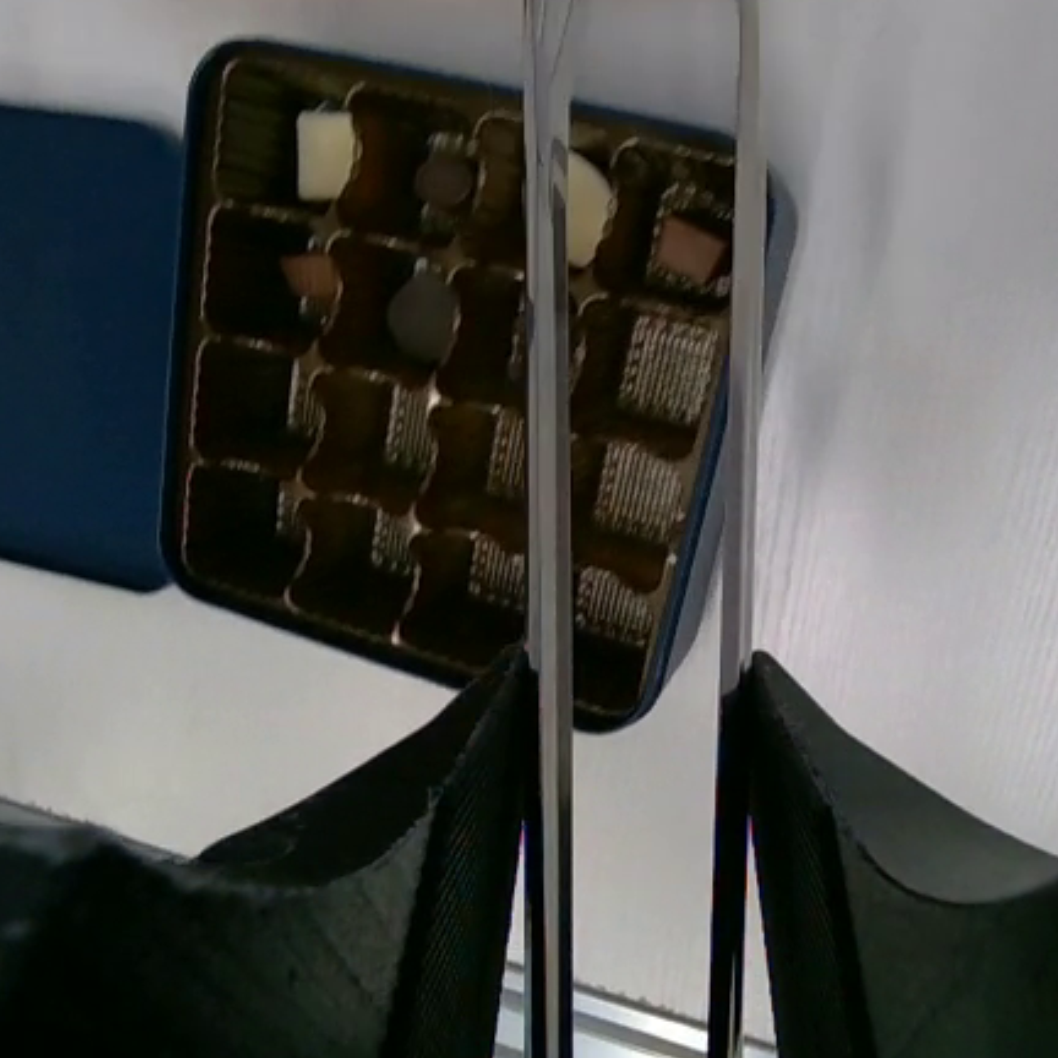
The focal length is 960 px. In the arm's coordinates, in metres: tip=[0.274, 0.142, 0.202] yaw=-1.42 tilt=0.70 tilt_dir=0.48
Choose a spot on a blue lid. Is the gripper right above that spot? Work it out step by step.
Blue lid: pixel (23, 226)
Going straight down, the gripper lands at: (795, 488)
Offset right in the image ~ -0.310 m
Offset up in the image ~ 0.094 m
Image right, in the arm's axes = (cos(yaw), sin(yaw)) = (cos(-1.42), sin(-1.42)) = (0.150, -0.989)
Image up, in the arm's axes = (-sin(yaw), cos(yaw)) = (0.989, 0.150)
Move = offset right * image right + offset up * image up = -0.310 * (0.150, -0.989) + 0.094 * (0.989, 0.150) = (0.046, 0.321) m
New position = tip + move = (0.274, 0.142) + (0.046, 0.321) = (0.320, 0.463) m
Length of the move = sqrt(0.046**2 + 0.321**2) = 0.324 m
Lined up (within 0.02 m)? 0.324 >= 0.02, so no
